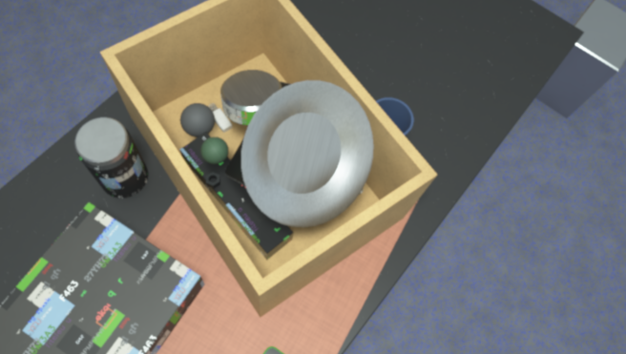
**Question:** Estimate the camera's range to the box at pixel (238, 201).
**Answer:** 74.3 cm

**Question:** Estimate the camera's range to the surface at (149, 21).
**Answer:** 191.5 cm

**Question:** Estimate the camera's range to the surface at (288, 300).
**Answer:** 73.5 cm

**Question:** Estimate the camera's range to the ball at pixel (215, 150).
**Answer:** 73.0 cm

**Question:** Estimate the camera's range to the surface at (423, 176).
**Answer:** 64.0 cm

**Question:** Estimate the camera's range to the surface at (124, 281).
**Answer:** 66.8 cm

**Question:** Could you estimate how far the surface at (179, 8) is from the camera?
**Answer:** 195.0 cm

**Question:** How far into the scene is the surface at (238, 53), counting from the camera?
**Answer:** 84.4 cm

